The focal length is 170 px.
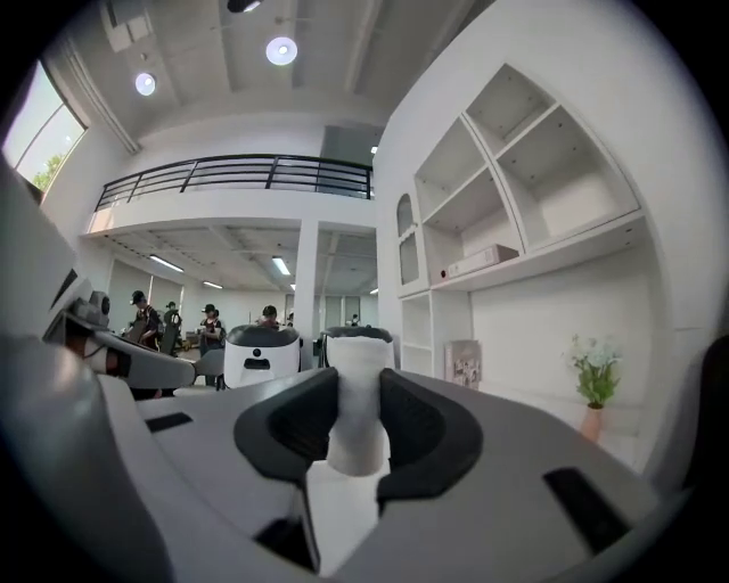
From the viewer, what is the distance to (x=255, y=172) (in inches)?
83.88

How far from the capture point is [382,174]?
209.5 centimetres

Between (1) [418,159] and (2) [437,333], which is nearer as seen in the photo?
(2) [437,333]

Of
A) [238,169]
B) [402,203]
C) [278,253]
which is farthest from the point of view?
[278,253]

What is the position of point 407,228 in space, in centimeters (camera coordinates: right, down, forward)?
(25.5, -34.2, 94.0)

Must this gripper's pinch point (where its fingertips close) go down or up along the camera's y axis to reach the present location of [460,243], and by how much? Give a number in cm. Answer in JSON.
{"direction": "up", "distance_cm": 28.9}

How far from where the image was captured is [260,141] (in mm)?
2384

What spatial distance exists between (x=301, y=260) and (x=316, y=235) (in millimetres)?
371

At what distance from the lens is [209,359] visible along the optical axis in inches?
53.65

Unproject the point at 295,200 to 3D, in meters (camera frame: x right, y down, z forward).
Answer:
(-0.879, -1.144, 2.041)

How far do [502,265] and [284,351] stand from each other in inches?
48.99

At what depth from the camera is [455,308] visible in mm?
731

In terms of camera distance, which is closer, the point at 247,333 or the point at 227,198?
the point at 247,333

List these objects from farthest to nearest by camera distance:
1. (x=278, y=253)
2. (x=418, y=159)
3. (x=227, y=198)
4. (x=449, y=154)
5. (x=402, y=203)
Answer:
(x=278, y=253) → (x=227, y=198) → (x=418, y=159) → (x=402, y=203) → (x=449, y=154)

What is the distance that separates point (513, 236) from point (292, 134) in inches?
157.98

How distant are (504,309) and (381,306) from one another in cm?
143.6

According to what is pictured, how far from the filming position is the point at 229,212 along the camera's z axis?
5.811ft

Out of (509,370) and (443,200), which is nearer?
(509,370)

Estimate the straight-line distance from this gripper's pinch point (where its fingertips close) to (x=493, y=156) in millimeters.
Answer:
672

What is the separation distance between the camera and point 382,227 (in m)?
2.050

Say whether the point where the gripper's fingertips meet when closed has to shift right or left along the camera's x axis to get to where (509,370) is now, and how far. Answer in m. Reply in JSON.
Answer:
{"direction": "right", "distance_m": 0.600}

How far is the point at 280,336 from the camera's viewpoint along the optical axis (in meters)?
1.108

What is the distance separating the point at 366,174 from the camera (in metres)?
2.635

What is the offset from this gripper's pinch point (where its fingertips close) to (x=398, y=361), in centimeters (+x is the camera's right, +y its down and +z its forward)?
(31.8, 59.3, 132.2)

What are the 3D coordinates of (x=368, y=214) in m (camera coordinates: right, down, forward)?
(0.082, -1.024, 2.293)

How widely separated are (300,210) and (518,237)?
7.422 ft

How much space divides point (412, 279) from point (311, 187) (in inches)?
95.56
